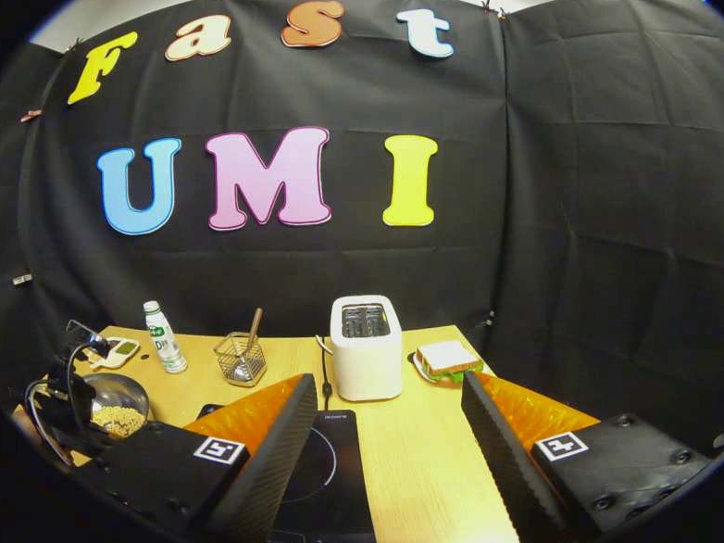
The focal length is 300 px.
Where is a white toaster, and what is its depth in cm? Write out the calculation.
Location: (363, 322)
Endpoints: (333, 350), (402, 345)
Size in pixels = √((402 - 333)² + (350 - 345)²) = 69 px
Actual size ≈ 11.4 cm
Distance from the camera = focal length × actual size / size in pixels = 300 × 11.4 / 69 = 49.6 cm
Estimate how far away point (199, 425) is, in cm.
7.6
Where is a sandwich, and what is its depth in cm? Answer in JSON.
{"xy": [445, 359], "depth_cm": 54.9}
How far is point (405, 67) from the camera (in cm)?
84.7
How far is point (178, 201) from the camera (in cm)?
74.9
